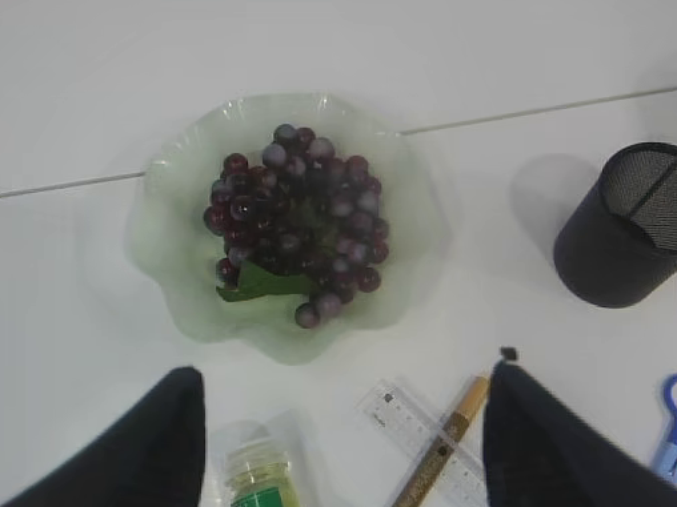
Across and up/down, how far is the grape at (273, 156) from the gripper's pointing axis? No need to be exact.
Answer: 0.05 m to the left, then 0.04 m down.
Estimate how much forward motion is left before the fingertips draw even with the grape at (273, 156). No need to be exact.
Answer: About 0.36 m.
